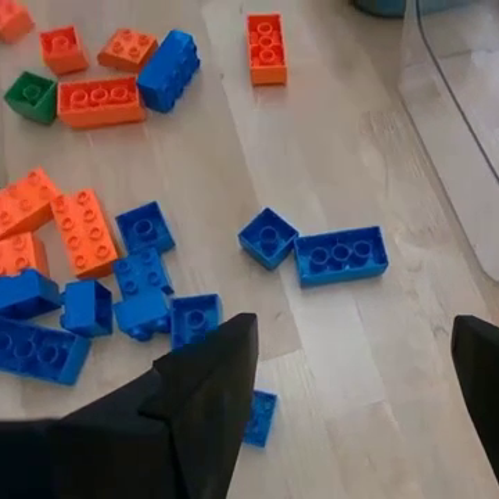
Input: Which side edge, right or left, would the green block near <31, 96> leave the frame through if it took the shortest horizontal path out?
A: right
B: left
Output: B
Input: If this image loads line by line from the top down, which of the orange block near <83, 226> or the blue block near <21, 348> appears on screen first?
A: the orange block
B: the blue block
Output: A
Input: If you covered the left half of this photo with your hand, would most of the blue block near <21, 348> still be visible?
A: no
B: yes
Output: A
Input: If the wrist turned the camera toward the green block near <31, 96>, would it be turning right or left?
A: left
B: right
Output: A
